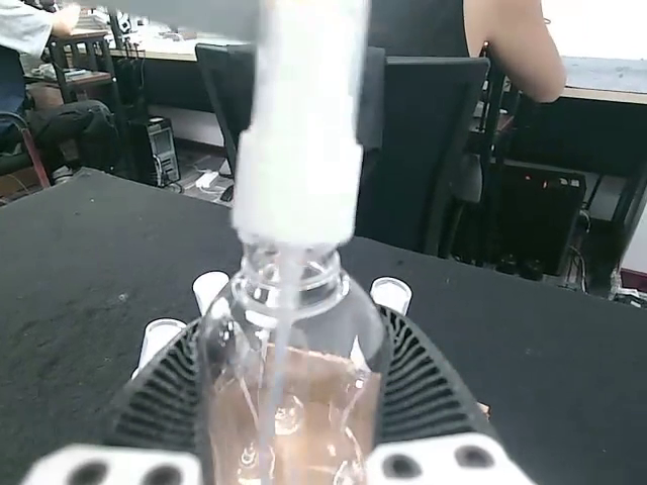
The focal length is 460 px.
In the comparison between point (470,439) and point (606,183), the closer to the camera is point (470,439).
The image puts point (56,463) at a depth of 0.07 m.
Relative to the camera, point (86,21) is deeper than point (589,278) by 0.63 m.
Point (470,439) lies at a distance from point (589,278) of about 1.60 m.
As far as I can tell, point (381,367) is 0.10 m from the camera.
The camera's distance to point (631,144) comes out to 1.50 m.
